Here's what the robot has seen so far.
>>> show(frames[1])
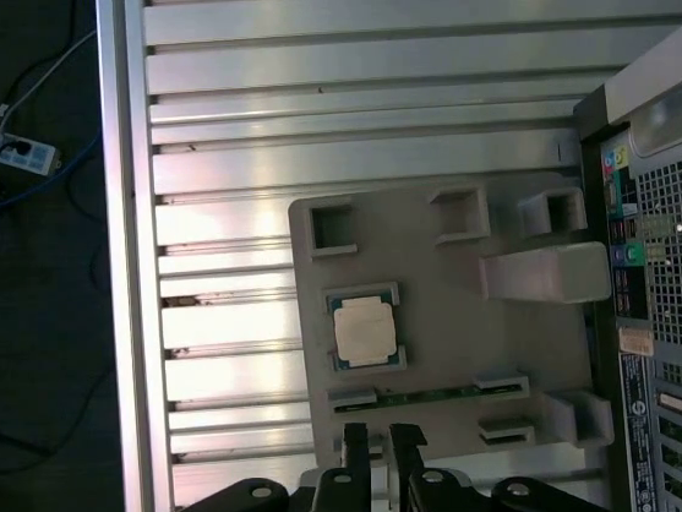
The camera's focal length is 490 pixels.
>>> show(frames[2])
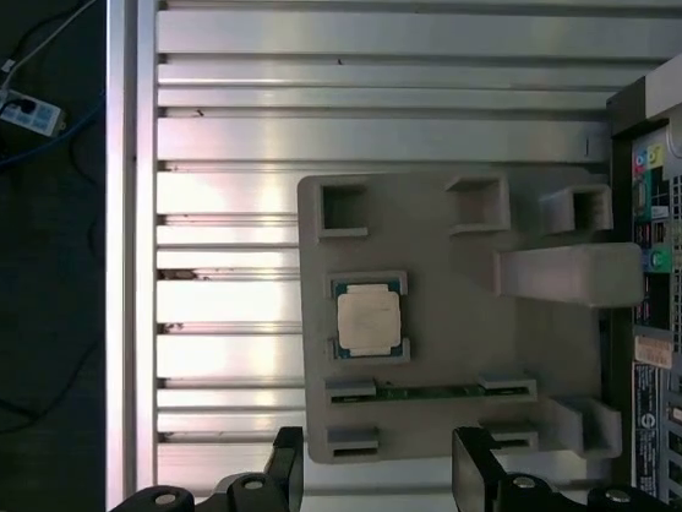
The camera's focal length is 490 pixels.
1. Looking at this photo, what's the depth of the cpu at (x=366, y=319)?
33.4 centimetres
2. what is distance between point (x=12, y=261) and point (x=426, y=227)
115.9 centimetres
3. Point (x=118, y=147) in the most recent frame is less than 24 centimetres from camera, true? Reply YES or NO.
NO
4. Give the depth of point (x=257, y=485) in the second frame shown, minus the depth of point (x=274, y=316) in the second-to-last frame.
-26.5 centimetres
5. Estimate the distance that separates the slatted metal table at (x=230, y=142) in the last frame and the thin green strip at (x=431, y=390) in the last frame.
23.0 centimetres
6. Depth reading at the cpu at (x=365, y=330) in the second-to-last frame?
35.1 centimetres
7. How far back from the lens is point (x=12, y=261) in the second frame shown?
114.9 centimetres
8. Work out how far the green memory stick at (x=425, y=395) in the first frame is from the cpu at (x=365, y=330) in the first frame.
6.8 centimetres
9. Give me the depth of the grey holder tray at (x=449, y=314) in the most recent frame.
34.9 centimetres
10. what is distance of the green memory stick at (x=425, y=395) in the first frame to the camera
36.0 centimetres
